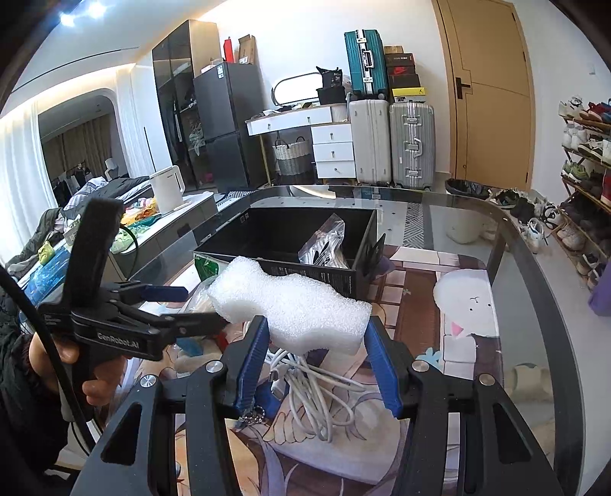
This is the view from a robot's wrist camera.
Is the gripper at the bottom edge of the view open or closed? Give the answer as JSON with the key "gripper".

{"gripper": "open"}

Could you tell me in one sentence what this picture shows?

A gripper with blue-tipped jaws is at a glass table holding a black box, a white foam piece and a white cable, in a room with suitcases, a fridge and shoe racks, while a hand holds another gripper device at the left.

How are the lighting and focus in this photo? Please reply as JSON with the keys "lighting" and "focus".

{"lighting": "bright indoor", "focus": "mostly sharp"}

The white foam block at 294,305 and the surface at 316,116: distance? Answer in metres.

2.09 m

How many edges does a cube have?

Twelve edges

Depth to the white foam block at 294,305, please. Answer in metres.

0.12 m

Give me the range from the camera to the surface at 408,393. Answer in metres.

0.07 m

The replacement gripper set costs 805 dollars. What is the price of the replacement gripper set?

The replacement gripper set costs 805 dollars.

